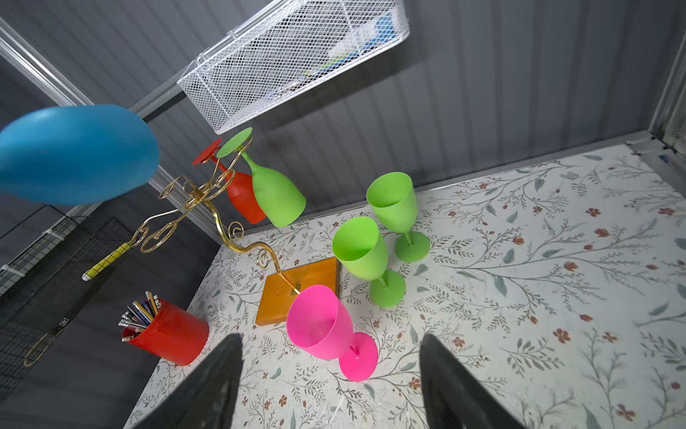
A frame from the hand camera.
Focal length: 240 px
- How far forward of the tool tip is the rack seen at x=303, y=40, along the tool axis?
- 42.4 cm
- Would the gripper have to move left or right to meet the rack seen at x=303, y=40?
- Left
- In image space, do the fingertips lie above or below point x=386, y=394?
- Above
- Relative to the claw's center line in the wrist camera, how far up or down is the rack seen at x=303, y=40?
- Up by 14.3 cm
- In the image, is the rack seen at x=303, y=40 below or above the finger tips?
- Above
